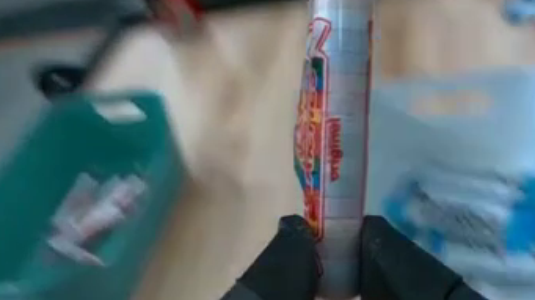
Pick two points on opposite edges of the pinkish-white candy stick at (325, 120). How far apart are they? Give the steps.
Physical size ≈ 1.5 cm
Opposite edges: (297, 118), (367, 125)
Apparent size = sqrt((367 - 297)^2 + (125 - 118)^2) = 70 px
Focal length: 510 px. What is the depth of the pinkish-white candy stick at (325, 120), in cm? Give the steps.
Distance = focal length * physical size / apparent size = 510 * 1.5 / 70 = 10.9 cm
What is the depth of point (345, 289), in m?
0.10
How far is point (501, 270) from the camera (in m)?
0.30
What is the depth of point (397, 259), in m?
0.08
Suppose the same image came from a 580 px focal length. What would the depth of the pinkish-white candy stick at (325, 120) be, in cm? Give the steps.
Distance = focal length * physical size / apparent size = 580 * 1.5 / 70 = 12.4 cm
